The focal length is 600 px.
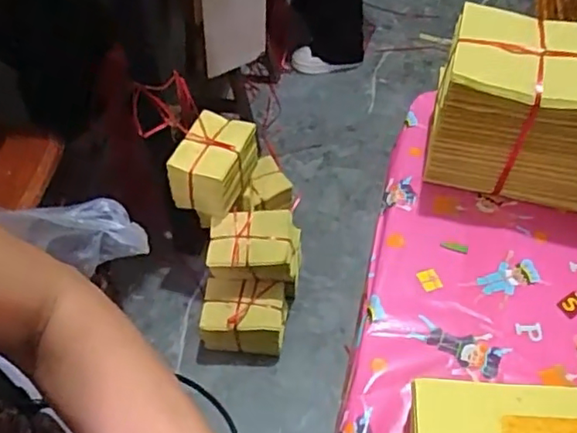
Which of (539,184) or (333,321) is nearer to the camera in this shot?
(539,184)

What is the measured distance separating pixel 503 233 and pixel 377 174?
1.064 meters

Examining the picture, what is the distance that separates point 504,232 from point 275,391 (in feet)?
2.630

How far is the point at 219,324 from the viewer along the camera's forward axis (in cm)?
121.6

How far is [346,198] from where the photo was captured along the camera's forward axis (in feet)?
5.233

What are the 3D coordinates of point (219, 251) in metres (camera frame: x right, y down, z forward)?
(-0.134, 0.070, 1.201)

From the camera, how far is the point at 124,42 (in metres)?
1.118

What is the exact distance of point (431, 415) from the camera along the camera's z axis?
376 millimetres

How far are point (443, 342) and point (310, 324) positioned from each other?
34.96 inches

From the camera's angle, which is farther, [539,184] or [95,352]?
[539,184]

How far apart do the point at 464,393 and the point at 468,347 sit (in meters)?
0.087

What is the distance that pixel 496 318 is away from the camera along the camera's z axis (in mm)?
488

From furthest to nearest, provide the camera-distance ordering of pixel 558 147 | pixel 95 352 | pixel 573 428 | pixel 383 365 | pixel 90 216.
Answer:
pixel 90 216 > pixel 558 147 > pixel 383 365 > pixel 573 428 > pixel 95 352

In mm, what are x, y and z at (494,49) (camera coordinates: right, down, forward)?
(182, -148, 518)

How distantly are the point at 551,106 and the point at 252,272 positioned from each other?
81.5 cm

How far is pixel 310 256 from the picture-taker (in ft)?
4.824

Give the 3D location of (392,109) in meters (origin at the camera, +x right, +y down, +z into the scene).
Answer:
(0.308, -0.315, 1.756)

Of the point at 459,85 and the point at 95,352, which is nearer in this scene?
the point at 95,352

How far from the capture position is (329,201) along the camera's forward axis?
5.271 ft

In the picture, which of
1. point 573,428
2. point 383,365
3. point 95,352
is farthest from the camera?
point 383,365

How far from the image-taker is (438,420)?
1.229 feet

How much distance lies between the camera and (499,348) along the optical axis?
0.472 metres

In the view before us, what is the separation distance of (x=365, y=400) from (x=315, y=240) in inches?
41.98
